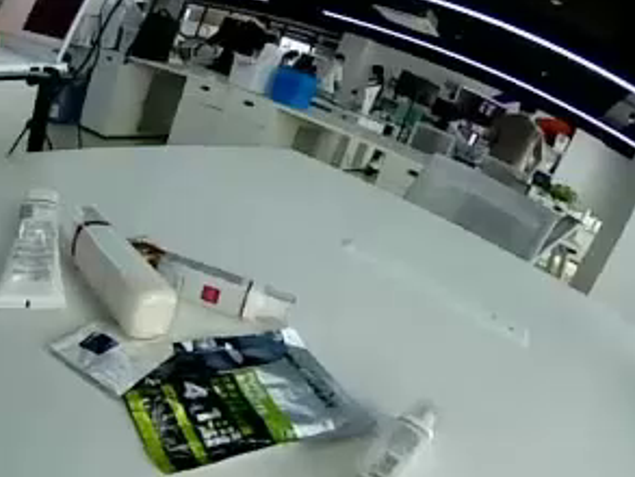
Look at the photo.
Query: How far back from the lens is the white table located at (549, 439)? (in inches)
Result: ~14.0 in
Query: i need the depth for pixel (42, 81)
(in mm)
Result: ~582 mm
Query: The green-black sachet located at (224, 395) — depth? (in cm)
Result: ~27.8 cm
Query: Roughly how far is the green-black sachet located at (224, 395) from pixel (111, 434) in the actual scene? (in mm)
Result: ~82 mm
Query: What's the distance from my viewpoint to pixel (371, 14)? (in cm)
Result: ~520.9 cm
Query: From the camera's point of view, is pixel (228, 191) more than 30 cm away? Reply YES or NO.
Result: YES
